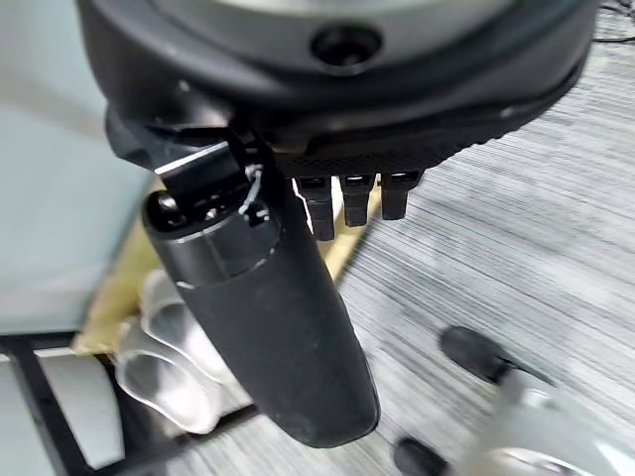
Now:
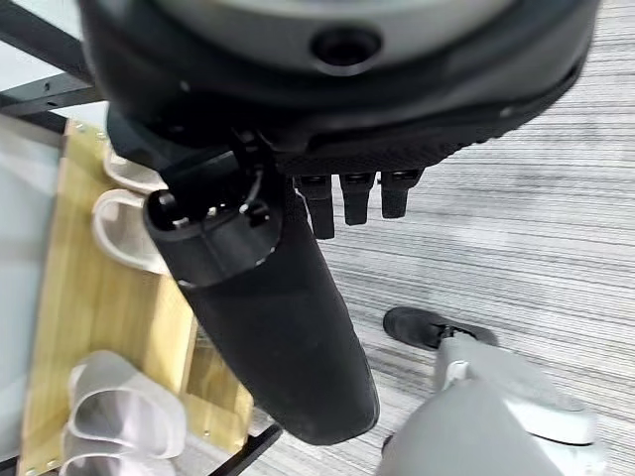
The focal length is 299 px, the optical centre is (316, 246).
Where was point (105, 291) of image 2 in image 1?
hidden
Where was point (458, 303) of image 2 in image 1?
[537, 349]
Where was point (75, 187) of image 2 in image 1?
hidden
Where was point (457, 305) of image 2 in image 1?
[535, 350]
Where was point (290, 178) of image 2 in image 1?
on the gripper
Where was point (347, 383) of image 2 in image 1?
on the gripper
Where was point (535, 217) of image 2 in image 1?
out of view
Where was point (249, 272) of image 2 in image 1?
on the gripper
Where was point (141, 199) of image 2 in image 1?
hidden
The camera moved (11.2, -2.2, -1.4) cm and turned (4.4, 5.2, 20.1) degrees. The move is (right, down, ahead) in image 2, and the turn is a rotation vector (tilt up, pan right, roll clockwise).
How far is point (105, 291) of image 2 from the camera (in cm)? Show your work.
Same point in image 1: hidden, so can't triangulate
Depth by eye ~ 51.1 cm
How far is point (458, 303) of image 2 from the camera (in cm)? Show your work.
Same point in image 1: (537, 349)
Lens distortion: small
Without the rotation = (537, 349) rotated by (-4.4, -5.2, -20.1) degrees = (526, 292)
Shift in x = 526 - 458 = 68 px
Pixels from centre = 526 - 316 = 210 px
Depth = (focal length * move right - pixels from centre * move ahead) / shift = (299 * 11.2 - 210 * (-1.4)) / 68 = (3348.8 - (-294)) / 68 = 3642.8 / 68 = 53.6 cm
